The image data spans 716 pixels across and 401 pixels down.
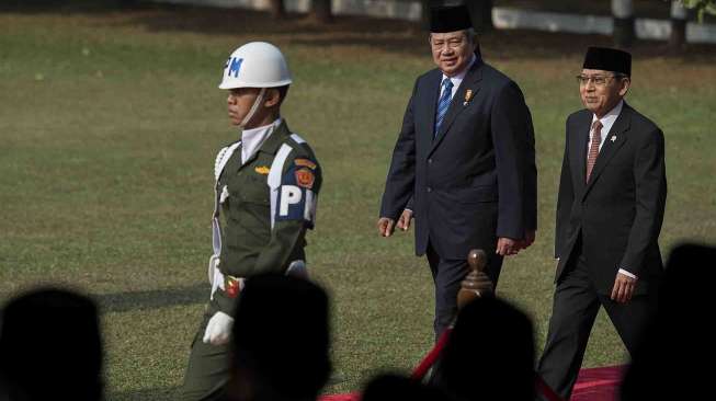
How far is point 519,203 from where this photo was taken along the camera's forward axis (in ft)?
58.6

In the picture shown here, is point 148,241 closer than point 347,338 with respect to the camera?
No

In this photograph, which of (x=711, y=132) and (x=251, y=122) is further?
(x=711, y=132)

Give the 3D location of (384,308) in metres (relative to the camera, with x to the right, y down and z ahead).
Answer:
(0.19, 0.79, 25.53)

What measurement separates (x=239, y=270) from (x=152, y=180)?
24682mm

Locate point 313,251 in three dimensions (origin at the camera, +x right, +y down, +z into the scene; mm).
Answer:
(-396, 449, 30687)

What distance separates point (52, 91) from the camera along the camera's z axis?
55.9 meters

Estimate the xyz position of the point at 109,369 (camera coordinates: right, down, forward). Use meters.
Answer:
(-1.52, 1.03, 21.23)

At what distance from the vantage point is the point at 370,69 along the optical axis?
60687mm

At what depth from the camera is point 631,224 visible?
57.1 ft

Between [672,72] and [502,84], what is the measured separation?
40219 millimetres

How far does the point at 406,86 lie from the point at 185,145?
490 inches

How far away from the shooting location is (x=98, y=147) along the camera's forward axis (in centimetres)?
4453

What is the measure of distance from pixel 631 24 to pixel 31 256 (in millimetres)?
36747

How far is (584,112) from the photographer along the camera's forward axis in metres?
18.0

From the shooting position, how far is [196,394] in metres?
14.4

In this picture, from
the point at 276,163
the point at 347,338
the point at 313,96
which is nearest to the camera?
the point at 276,163

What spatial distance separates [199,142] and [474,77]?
27445 mm

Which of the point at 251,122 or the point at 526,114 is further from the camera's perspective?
the point at 526,114

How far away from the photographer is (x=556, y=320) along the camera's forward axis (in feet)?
58.2

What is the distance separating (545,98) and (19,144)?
38.1ft

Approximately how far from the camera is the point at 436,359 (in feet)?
42.4

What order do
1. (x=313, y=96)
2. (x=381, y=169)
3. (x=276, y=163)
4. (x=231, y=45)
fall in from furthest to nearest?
(x=231, y=45)
(x=313, y=96)
(x=381, y=169)
(x=276, y=163)
